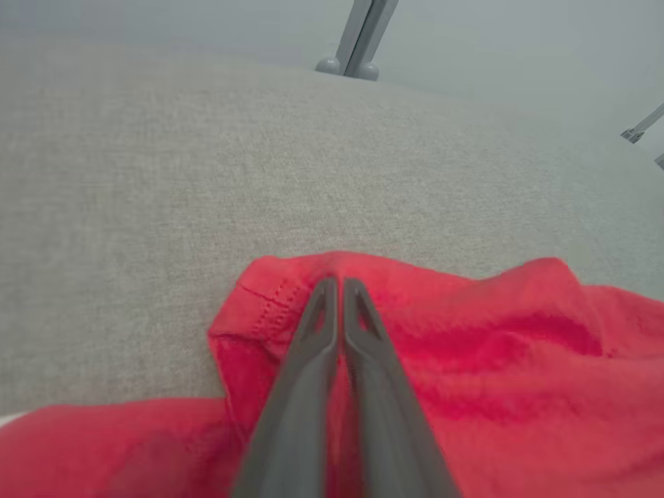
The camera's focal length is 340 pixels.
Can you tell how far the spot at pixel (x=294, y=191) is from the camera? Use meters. I'd say 0.166 meters.
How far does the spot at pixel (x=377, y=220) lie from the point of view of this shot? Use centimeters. It's 17.2 centimeters away.
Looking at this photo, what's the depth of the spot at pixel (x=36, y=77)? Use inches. I'd estimate 6.5 inches.
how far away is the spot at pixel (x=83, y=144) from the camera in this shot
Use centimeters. Depth: 14.6 centimeters.
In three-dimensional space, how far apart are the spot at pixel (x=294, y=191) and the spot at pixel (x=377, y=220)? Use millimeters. roughly 44 millimeters
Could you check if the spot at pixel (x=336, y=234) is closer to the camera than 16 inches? Yes
